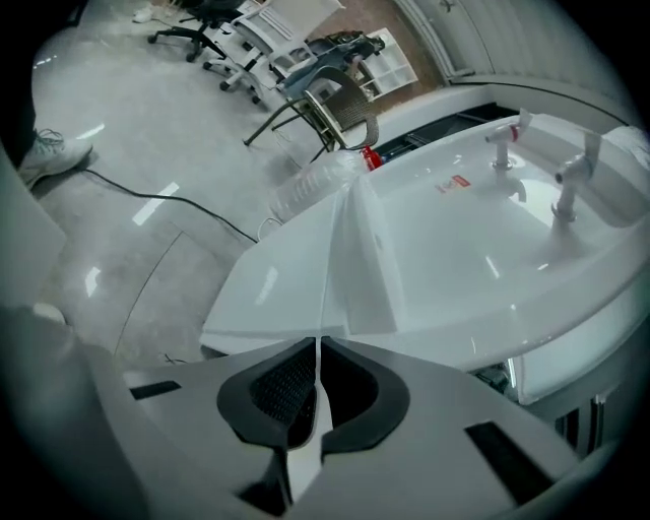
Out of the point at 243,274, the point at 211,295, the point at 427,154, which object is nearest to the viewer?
the point at 427,154

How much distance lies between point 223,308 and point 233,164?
64.2cm

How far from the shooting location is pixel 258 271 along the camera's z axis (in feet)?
0.898

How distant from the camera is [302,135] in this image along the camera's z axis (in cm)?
140.8

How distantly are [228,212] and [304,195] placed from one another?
324 mm

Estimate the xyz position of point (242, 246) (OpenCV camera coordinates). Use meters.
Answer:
(-0.287, -0.056, 0.517)

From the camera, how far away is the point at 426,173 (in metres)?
0.194

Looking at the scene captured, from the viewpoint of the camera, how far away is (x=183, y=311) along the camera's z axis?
0.304m

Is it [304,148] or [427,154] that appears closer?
[427,154]

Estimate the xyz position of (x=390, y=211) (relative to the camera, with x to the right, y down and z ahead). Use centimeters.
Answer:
(9.4, -6.9, 19.8)

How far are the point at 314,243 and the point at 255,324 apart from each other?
0.439 feet

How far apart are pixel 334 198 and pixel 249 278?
21.9 cm

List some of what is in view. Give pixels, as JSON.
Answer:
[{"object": "cabinet door", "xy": [335, 285]}]

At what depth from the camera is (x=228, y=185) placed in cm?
53.0

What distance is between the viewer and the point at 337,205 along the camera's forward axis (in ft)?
0.766

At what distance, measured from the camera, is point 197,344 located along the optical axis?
0.303 m

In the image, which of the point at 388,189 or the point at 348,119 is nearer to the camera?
the point at 388,189

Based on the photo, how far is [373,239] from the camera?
152mm
